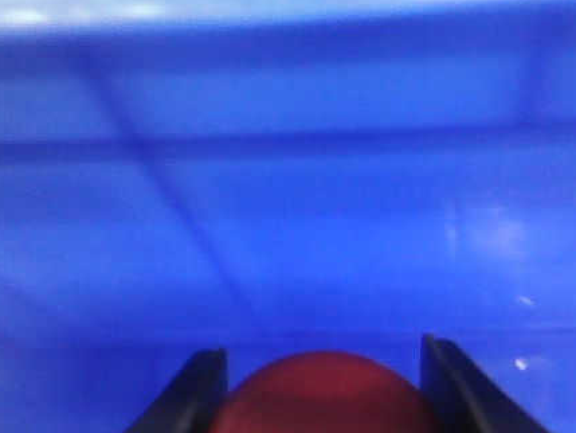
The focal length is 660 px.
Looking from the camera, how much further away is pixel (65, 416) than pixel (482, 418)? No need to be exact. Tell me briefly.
Something like 15 centimetres.

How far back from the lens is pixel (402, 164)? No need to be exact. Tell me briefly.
Maybe 13 centimetres.

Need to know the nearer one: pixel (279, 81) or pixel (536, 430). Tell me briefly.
Pixel (536, 430), by the look of it.

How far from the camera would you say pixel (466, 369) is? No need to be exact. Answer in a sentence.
Pixel (466, 369) sits about 10 centimetres away.

